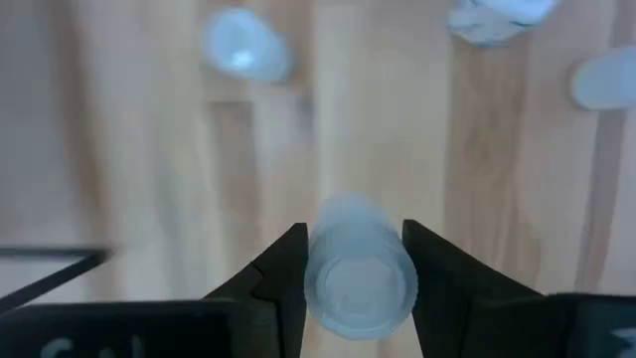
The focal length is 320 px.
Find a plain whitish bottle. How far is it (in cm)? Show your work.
Location: (603, 79)
Opposite edges: (603, 54), (603, 108)
Size in the image = 108 − 54 = 54 px
Real size ≈ 3.3 cm
Distance = focal length × real size ÷ size in the image = 320 × 3.3 ÷ 54 = 19.6 cm
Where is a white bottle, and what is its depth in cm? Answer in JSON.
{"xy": [245, 49], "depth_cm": 16.5}
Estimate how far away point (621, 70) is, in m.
0.192
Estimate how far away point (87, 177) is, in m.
0.262
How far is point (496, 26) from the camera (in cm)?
16.5
